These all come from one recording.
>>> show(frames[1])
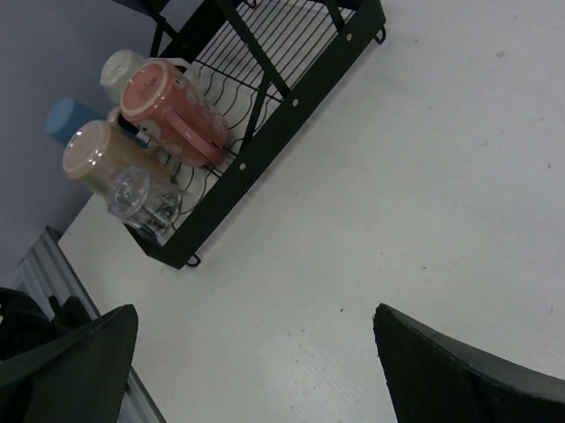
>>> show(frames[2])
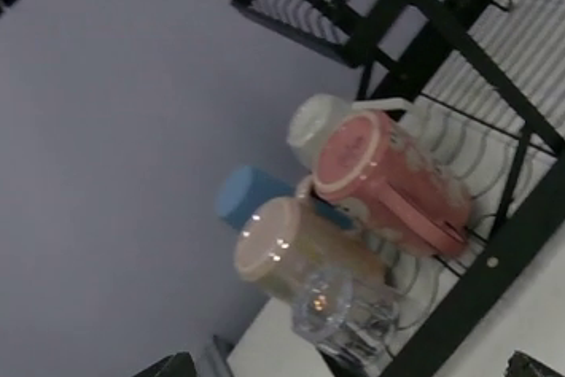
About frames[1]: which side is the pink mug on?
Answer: left
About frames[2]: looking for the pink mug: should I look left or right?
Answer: right
